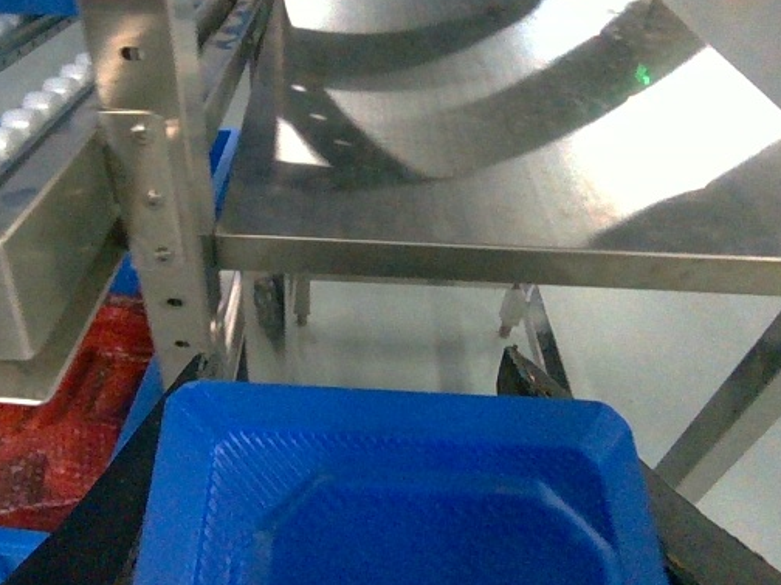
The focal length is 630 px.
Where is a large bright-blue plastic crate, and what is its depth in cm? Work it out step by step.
Position in the image: (293, 491)
Opposite edges: (152, 490), (643, 490)
Size in the image = 643 - 152 = 491 px
Real size ≈ 4.8 cm
Depth = focal length * real size / size in the image = 630 * 4.8 / 491 = 6.2 cm
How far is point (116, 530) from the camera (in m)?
0.061
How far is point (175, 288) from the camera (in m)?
0.457
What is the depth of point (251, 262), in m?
0.480
